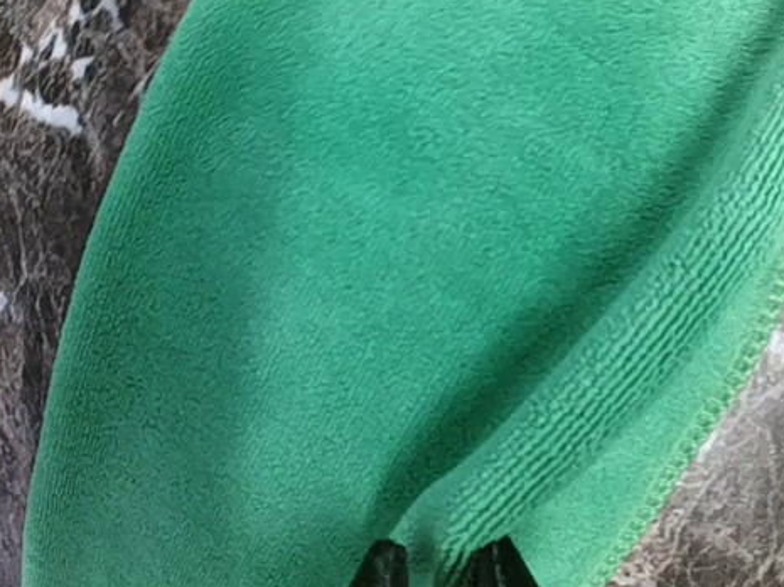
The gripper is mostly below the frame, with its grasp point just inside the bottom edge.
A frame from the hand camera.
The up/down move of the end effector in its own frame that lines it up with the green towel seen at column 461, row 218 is 0.05 meters up.
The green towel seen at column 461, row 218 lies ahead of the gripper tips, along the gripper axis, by 0.04 meters.
